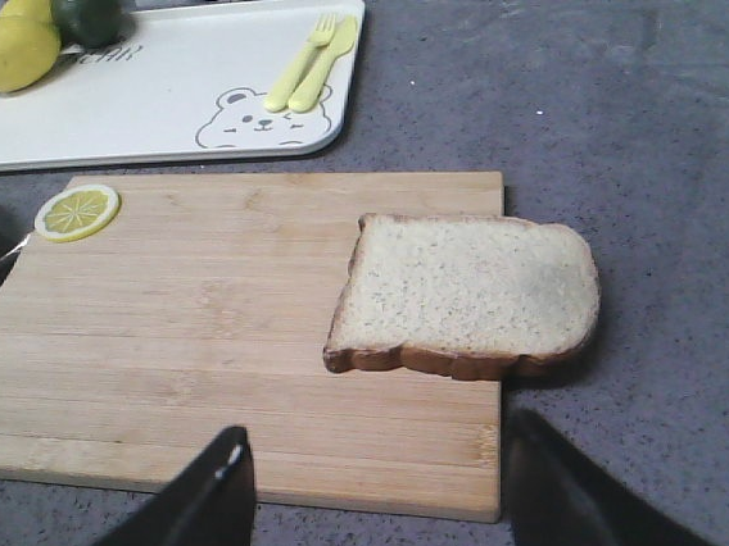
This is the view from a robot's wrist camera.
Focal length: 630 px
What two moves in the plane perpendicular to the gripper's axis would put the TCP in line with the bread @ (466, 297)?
right: 46 mm, down: 50 mm
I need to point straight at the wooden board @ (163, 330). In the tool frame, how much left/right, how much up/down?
left: 127 mm, down: 80 mm
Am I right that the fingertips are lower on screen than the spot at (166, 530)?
no
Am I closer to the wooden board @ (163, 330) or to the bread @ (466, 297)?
bread
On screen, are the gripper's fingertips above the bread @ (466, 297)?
no
